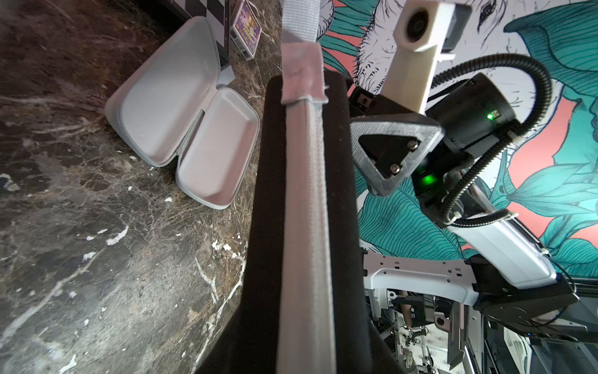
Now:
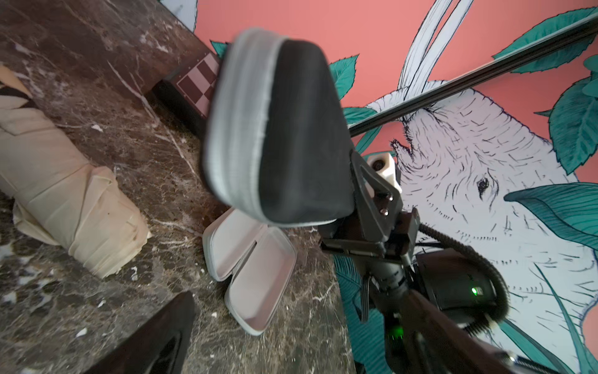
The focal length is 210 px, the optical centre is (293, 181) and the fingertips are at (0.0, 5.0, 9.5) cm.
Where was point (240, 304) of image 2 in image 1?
[196, 184]
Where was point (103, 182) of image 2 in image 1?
out of view
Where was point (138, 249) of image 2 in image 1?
out of view
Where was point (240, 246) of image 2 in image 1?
[182, 120]
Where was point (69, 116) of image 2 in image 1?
out of view
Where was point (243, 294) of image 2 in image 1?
[199, 173]
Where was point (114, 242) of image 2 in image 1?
out of view
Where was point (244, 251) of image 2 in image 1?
[188, 125]
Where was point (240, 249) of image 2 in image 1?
[182, 124]
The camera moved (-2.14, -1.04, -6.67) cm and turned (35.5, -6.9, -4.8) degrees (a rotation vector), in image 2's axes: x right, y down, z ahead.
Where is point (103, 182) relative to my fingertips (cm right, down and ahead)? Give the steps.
In image 1: out of view, so can't triangulate
Depth: about 17.2 cm
Right of the camera = (x - centre x) * depth / focal length = (103 - 293) * 17.2 / 210 = -15.6 cm
Down from the camera = (y - centre y) * depth / focal length = (182 - 181) * 17.2 / 210 = 0.1 cm
From the fingertips = (right, down, depth) - fingertips = (-15.6, 0.1, 17.2) - (0.0, 5.0, 9.5) = (-15.6, -4.9, 7.7) cm
Between the fingers? no
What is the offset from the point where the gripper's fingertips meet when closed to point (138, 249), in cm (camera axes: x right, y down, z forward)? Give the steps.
In image 1: out of view, so can't triangulate
Depth: about 18.6 cm
Right of the camera: about -13.8 cm
Down from the camera: about 5.7 cm
From the fingertips = (right, down, depth) - fingertips = (-13.8, 5.7, 18.6) - (0.0, 5.0, 9.5) = (-13.8, 0.7, 9.1) cm
Between the fingers? no
